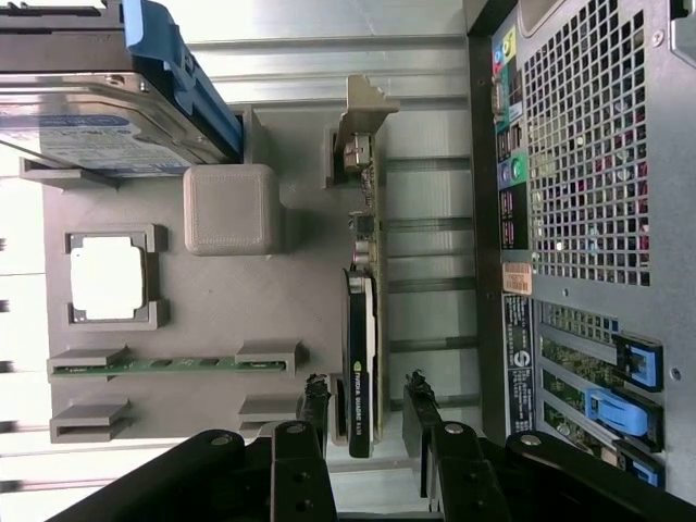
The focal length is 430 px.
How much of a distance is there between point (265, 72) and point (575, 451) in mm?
269

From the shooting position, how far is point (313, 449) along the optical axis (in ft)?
0.305

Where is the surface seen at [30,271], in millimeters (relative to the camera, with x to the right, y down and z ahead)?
(-207, 3, 277)

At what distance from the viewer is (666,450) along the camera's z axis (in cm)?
13.8

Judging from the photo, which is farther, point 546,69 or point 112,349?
point 112,349

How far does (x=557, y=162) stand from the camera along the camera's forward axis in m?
0.198

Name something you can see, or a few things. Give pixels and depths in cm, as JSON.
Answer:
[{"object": "chip", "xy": [107, 277], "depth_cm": 25.5}, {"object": "gpu", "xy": [359, 326], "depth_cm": 20.1}, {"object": "memory stick", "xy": [164, 363], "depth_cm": 25.9}, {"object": "square block", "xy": [233, 209], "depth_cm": 13.4}]

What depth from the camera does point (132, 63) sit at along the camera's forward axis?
0.401 ft

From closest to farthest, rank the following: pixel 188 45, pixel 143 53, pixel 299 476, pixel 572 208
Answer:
1. pixel 299 476
2. pixel 143 53
3. pixel 572 208
4. pixel 188 45

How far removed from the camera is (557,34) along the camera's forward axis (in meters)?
0.190

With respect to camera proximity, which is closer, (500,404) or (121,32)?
(121,32)

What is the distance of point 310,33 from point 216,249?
20.4cm

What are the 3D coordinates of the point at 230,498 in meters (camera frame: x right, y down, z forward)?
(-0.026, 0.051, 0.093)

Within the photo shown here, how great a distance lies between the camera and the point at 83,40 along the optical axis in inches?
4.81

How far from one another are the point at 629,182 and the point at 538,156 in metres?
0.069

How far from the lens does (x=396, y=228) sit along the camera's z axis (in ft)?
0.927

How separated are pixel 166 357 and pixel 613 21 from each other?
28.6cm

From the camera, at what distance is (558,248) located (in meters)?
0.200
